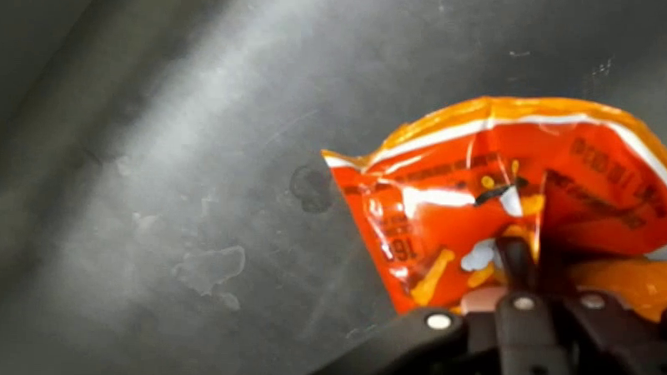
Q1. Tell me how far into the scene the surface at (458, 142) sits, measured from the camera. Round it. Don't use digits.
A1. fifteen centimetres

Q2. how far is the surface at (120, 27) from the packet at (474, 168) in real life
Round it. Don't use digits.
A2. eighteen centimetres

Q3. What's the distance from my viewpoint to the packet at (474, 168)? Round it. Don't use digits.
A3. fifteen centimetres

Q4. How far is the surface at (394, 366) from where the picture was taken? Round it. Don't use digits.
A4. ten centimetres

Q5. Report the depth value at the surface at (120, 27). Round it. Don't use digits.
A5. twenty-seven centimetres

